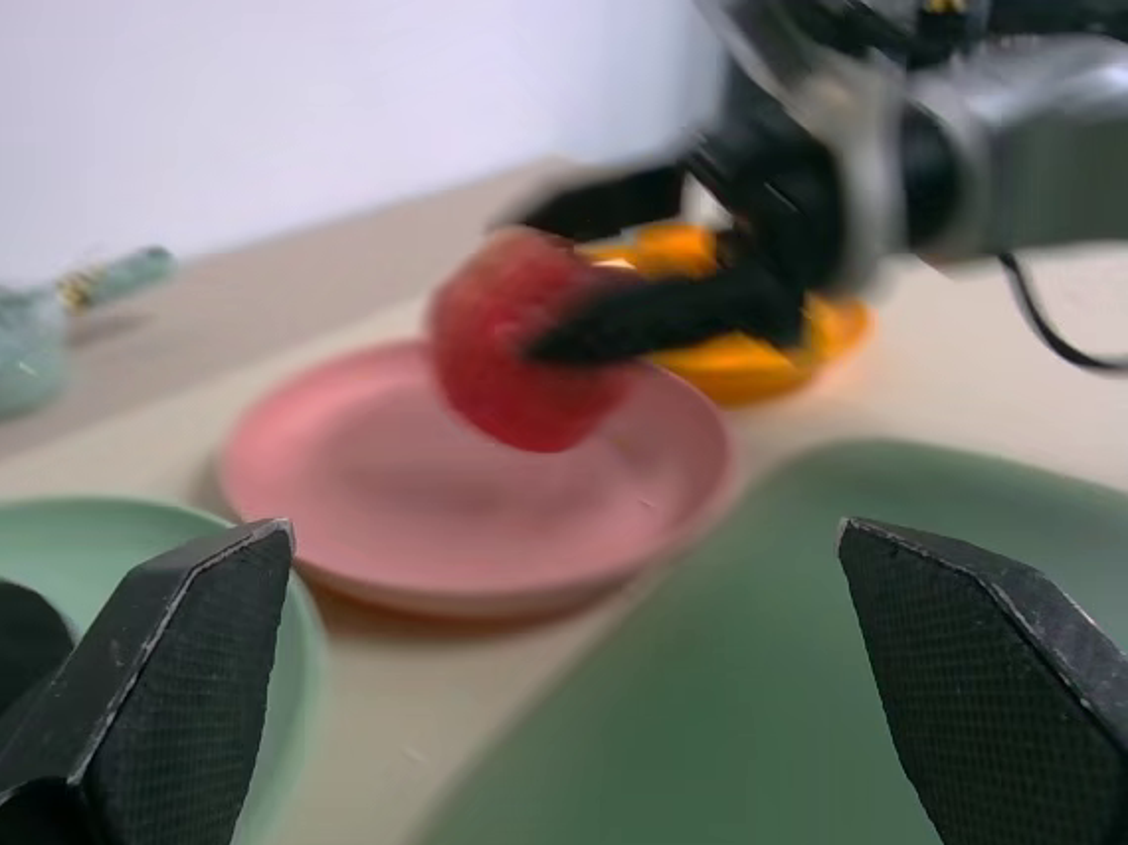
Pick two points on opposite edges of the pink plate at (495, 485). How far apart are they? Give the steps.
Real size ≈ 18.1 cm
Edges: (221, 457), (717, 508)
Apparent size = √((717 - 221)² + (508 - 457)²) = 499 px
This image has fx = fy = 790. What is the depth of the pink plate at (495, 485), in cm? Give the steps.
Distance from the camera = focal length · real size / apparent size = 790 · 18.1 / 499 = 28.7 cm
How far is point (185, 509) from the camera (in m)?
0.249
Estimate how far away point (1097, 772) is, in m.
0.060
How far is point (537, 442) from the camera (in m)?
0.262
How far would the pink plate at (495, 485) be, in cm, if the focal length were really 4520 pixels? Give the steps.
Distance from the camera = focal length · real size / apparent size = 4520 · 18.1 / 499 = 164.0 cm
